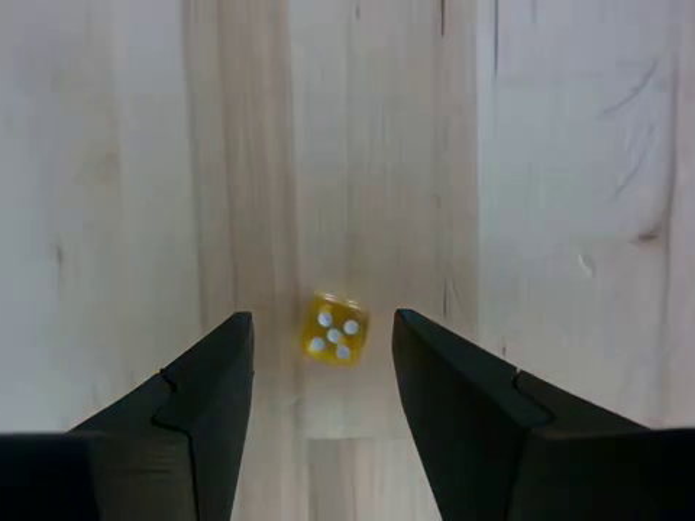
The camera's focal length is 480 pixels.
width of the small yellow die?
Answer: Around 1.5 centimetres, I'd say.
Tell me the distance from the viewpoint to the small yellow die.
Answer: The camera is 11.6 centimetres from the small yellow die.
